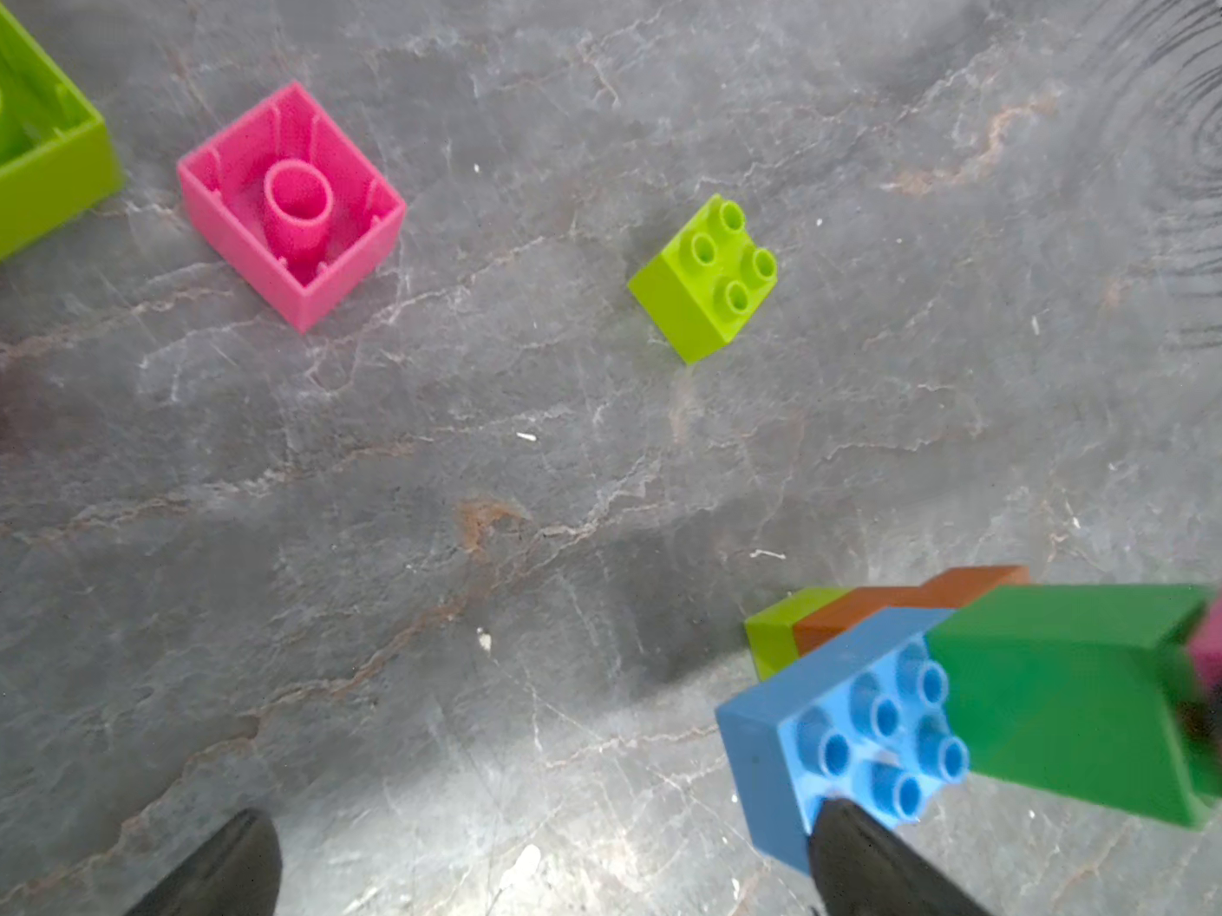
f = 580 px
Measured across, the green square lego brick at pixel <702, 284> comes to 3.7 centimeters.
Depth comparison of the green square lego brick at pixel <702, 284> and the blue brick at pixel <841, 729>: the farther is the green square lego brick.
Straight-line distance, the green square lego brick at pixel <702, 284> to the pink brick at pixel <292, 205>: 11.0 centimeters.
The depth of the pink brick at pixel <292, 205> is 12.8 centimeters.
